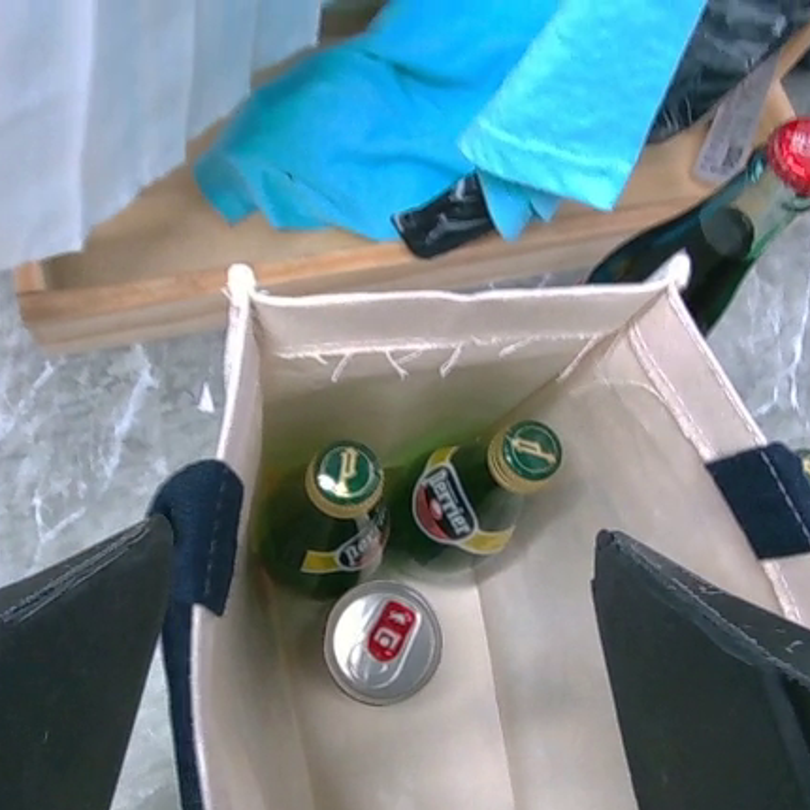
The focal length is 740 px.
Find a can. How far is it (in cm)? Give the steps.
Pixel: (381, 630)
Endpoints: (383, 581), (383, 703)
Size in the image = 703 − 581 = 122 px
True size ≈ 5.1 cm
Depth = focal length × true size ÷ size in the image = 740 × 5.1 ÷ 122 = 30.9 cm
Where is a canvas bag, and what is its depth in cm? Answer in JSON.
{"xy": [481, 790], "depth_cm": 42.9}
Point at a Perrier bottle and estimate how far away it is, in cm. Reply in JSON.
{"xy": [456, 503], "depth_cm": 33.5}
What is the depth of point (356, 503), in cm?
27.1
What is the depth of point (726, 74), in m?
0.36
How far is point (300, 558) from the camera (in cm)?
33.3
